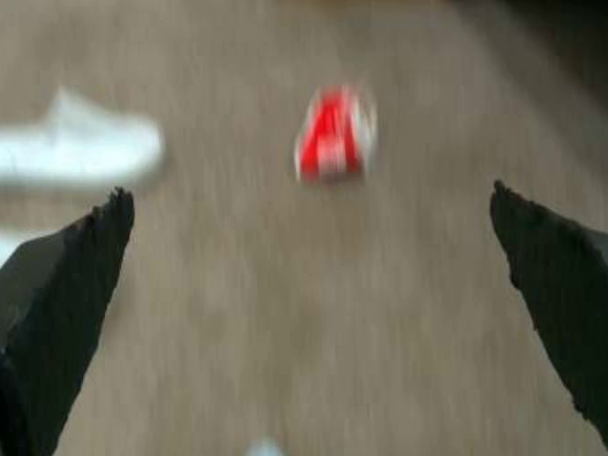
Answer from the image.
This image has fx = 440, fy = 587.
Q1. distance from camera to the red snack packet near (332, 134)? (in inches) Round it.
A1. about 24 in

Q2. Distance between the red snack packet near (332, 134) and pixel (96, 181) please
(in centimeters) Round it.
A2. about 31 cm

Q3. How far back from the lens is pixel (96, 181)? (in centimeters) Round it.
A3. about 52 cm

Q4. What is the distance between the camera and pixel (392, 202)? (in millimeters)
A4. about 583 mm

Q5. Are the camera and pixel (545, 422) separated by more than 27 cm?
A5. yes

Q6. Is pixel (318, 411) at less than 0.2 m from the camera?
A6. no

